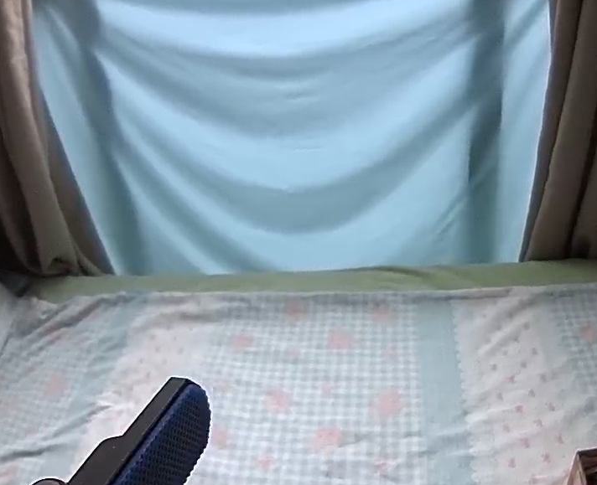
<question>How far does the camera sit from the spot at (427, 110)? Reply in plain English.</question>
<answer>The spot at (427, 110) sits about 108.0 centimeters away.</answer>
<question>How far from the camera would you say the spot at (352, 80) is? Reply in plain English.</question>
<answer>About 107.7 centimeters.</answer>
<question>Depth ordering question: the spot at (339, 12) in front of the spot at (189, 229) relative to the camera? Yes or no?</question>
<answer>Yes</answer>
<question>distance camera the spot at (189, 268)
Reply in plain English.</question>
<answer>It's about 138.5 centimeters away.</answer>
<question>Could you estimate how far the spot at (315, 252) is from the camera? Reply in plain English.</question>
<answer>I'd say 129.3 centimeters.</answer>
<question>Please report the distance between the lens and the spot at (211, 39). Reply in plain English.</question>
<answer>About 108.1 centimeters.</answer>
<question>distance from the spot at (352, 80) to the spot at (339, 12)? Reply in plain English.</question>
<answer>It's about 15.4 centimeters.</answer>
<question>Give me the direct distance from the spot at (189, 229) to the spot at (315, 252). Reply in plain English.</question>
<answer>Around 33.4 centimeters, point to point.</answer>
